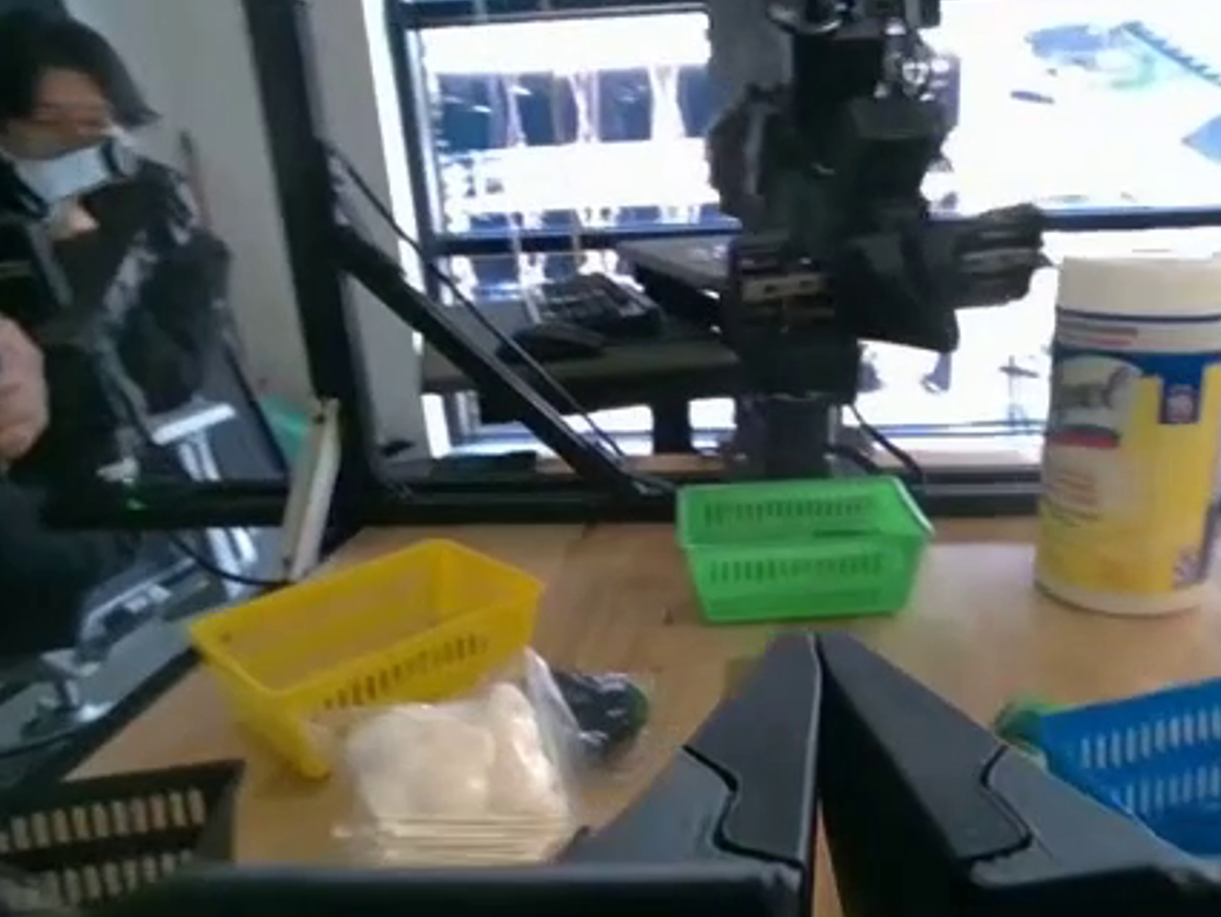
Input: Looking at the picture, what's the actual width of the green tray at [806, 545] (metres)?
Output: Roughly 0.141 metres.
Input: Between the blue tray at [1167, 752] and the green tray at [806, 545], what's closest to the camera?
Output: It's the blue tray.
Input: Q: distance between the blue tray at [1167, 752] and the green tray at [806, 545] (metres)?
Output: Approximately 0.235 metres.
